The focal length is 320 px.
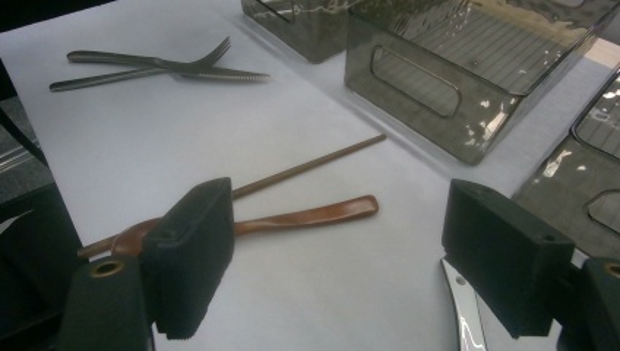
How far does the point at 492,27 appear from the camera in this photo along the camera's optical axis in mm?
384

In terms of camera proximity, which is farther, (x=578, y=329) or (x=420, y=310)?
(x=420, y=310)

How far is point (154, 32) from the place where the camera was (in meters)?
0.39

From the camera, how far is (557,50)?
1.171 ft

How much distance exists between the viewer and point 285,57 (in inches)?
13.94

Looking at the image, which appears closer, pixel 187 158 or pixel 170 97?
pixel 187 158

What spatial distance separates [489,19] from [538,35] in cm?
5.9

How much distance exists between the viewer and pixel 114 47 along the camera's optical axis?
0.37 meters

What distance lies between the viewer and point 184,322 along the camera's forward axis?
0.07 m

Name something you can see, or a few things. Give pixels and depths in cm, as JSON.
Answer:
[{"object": "shiny metal blade", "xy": [459, 307], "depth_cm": 18.8}]

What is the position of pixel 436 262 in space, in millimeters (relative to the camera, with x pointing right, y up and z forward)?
(87, -59, 216)

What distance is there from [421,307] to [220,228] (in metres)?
0.16

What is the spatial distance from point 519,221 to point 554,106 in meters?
0.31

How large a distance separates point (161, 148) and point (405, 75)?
0.709ft

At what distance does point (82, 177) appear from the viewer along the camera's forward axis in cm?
26.1

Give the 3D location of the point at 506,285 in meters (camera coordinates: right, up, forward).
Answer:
(0.047, -0.026, 0.075)

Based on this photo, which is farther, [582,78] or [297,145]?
[582,78]

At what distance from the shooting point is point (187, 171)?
10.37 inches
